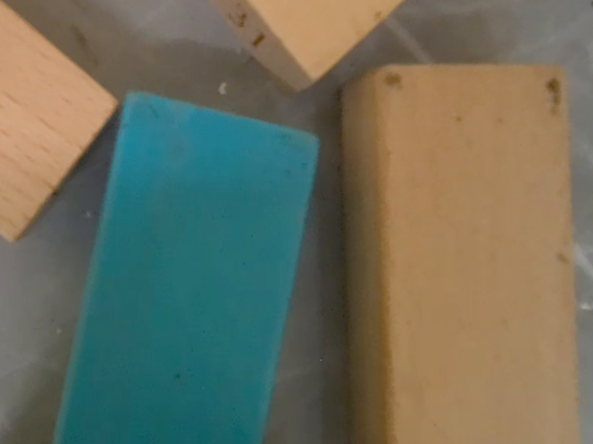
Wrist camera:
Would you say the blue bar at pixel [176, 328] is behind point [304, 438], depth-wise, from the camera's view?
Nope
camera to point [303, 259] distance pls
The camera is 11.1 centimetres from point [303, 259].
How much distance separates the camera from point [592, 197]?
The depth is 12.4 centimetres.
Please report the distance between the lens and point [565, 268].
10.4 centimetres.
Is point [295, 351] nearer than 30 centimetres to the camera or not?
Yep
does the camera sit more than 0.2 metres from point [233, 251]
Nope
